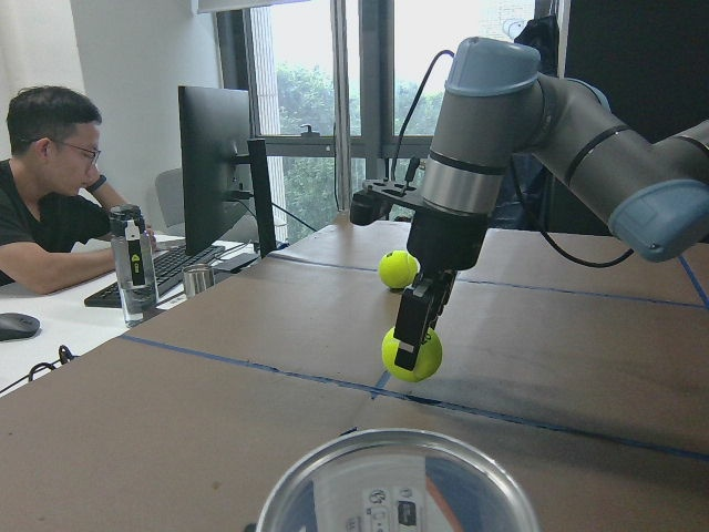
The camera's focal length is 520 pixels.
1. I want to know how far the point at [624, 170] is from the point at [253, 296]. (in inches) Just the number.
24
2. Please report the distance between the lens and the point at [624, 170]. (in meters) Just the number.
0.45
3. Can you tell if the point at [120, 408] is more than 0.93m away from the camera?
No
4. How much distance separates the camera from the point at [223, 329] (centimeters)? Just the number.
77
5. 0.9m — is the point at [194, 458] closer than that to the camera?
Yes
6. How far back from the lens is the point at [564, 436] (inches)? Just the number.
20
